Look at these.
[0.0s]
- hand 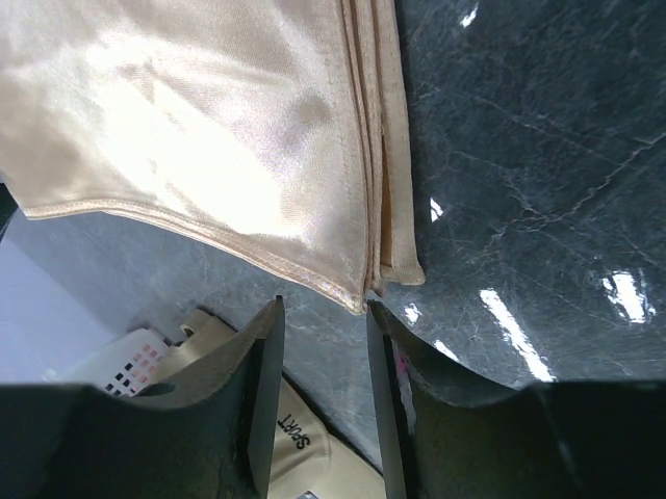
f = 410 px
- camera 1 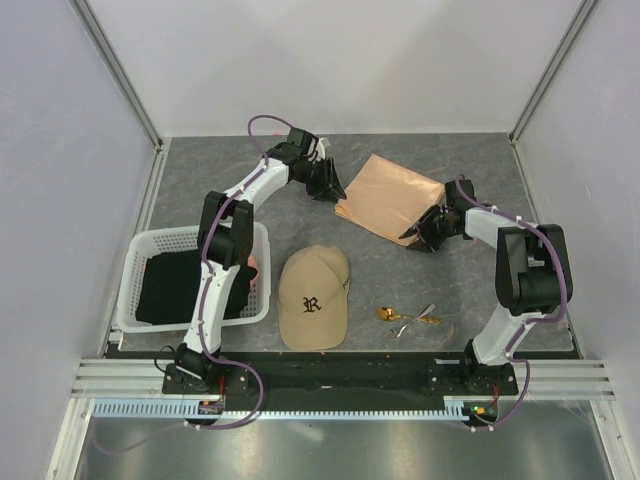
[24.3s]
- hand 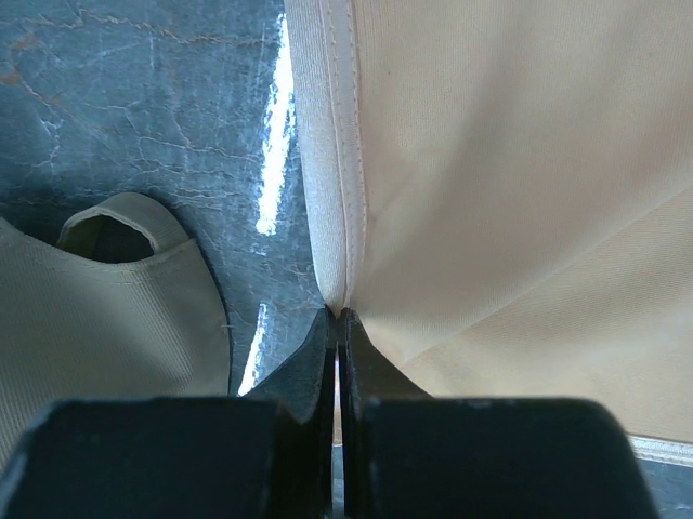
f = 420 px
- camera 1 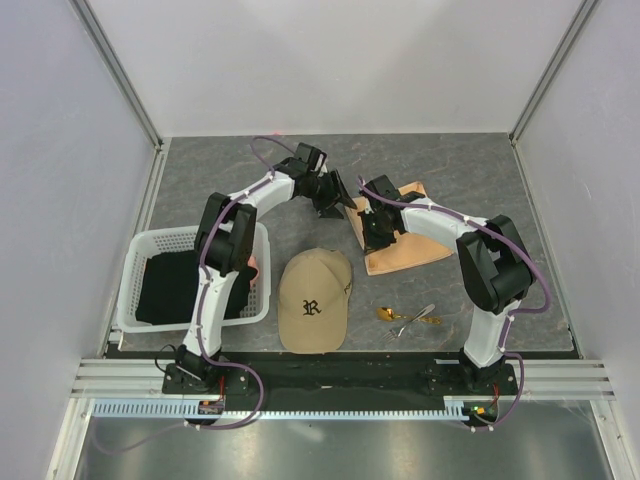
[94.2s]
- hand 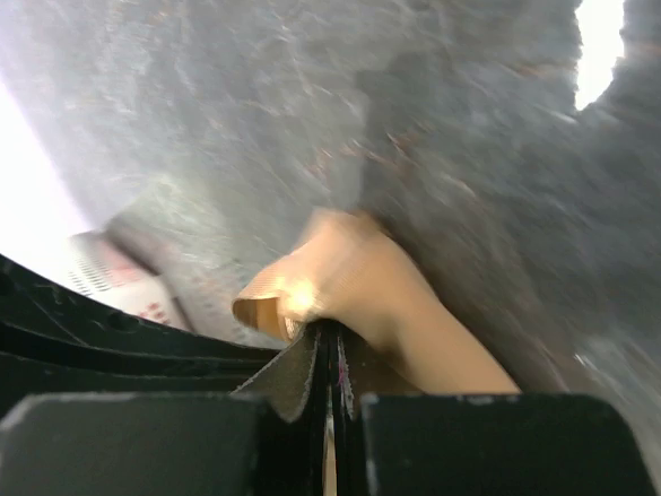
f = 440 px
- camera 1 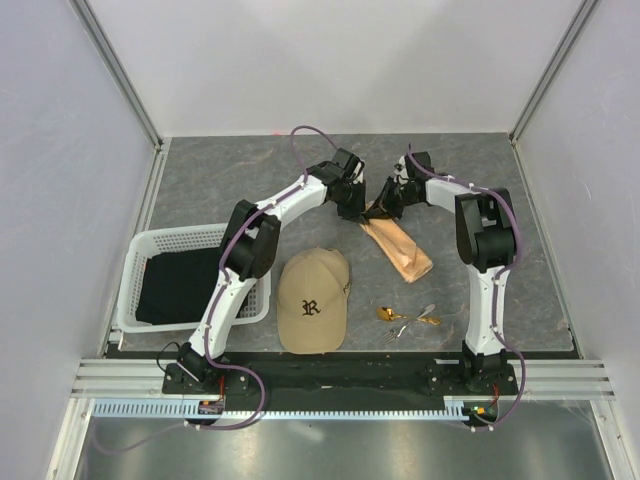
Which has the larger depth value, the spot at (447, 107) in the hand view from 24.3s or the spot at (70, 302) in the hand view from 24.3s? spot at (70, 302) in the hand view from 24.3s
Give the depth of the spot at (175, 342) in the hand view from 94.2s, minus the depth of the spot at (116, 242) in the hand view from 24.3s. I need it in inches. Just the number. -1.7
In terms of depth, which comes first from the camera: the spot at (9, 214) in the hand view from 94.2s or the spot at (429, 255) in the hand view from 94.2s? spot at (429, 255) in the hand view from 94.2s
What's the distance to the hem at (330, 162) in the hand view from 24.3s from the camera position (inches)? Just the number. 5.0
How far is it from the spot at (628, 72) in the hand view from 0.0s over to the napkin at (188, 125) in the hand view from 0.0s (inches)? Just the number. 5.3
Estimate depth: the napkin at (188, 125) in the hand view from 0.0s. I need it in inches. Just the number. 6.0
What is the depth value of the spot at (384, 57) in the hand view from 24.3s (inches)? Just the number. 4.6
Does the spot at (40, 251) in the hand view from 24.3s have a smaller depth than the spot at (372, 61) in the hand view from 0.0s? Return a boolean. false
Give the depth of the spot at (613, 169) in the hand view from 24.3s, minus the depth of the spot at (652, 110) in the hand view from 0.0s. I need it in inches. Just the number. 2.0
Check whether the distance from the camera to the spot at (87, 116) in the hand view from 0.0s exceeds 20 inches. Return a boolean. false
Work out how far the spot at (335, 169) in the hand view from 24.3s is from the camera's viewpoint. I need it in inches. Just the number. 5.0
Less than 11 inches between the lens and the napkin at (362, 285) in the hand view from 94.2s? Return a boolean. true
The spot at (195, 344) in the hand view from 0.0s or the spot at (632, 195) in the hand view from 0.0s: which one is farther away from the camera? spot at (195, 344) in the hand view from 0.0s
